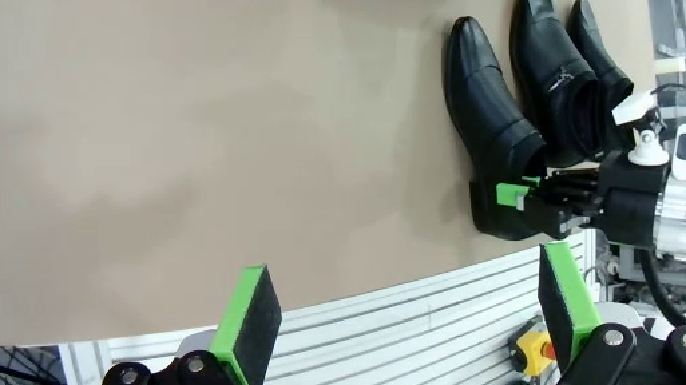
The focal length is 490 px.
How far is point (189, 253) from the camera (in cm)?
37.8
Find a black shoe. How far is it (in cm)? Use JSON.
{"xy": [503, 146], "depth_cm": 53.2}
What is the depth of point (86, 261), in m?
0.320
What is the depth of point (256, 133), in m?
0.423
